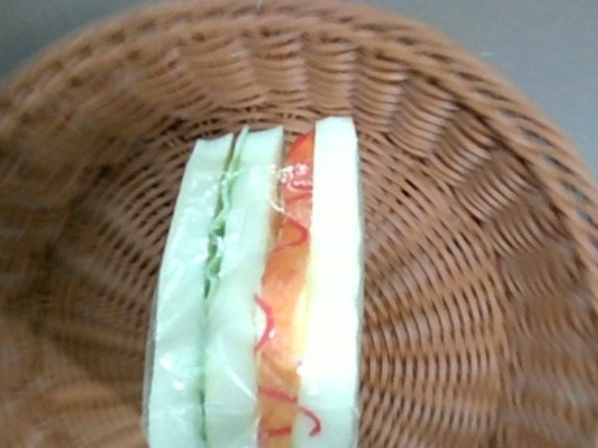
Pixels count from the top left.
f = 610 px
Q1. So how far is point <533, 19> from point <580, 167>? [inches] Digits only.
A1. 3.3

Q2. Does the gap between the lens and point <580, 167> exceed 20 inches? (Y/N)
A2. N

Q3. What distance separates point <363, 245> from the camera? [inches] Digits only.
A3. 5.4

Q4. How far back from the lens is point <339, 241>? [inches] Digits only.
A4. 5.3

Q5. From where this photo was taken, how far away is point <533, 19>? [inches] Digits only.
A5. 10.3

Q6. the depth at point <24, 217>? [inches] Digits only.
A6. 10.2

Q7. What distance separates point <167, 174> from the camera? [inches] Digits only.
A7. 10.6

